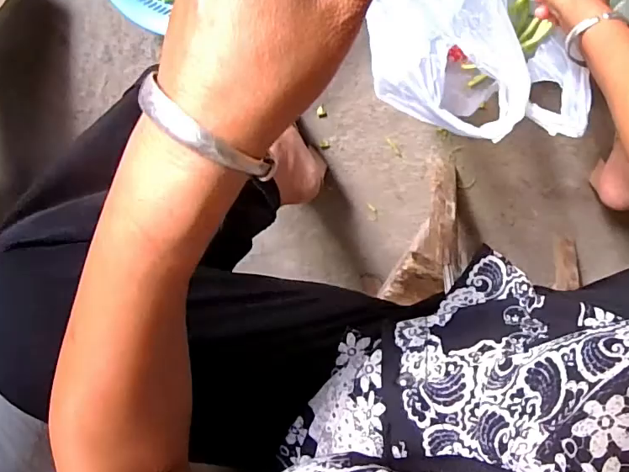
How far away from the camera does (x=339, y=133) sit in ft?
2.064

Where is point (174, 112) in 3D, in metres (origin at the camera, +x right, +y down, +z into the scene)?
(-0.046, -0.037, 0.159)

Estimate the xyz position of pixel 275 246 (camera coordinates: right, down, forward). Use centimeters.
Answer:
(-5.6, 1.4, 72.8)

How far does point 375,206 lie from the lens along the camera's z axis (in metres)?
0.672

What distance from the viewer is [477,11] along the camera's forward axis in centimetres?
39.2

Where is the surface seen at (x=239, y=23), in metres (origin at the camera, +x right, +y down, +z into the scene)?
(-0.026, -0.063, 0.148)

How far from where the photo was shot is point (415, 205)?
2.176ft

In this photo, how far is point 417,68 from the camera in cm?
39.4

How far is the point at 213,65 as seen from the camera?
0.498 feet

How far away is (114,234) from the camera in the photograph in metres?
0.176

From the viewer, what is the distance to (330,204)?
2.238ft

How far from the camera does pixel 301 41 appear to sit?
0.155 metres
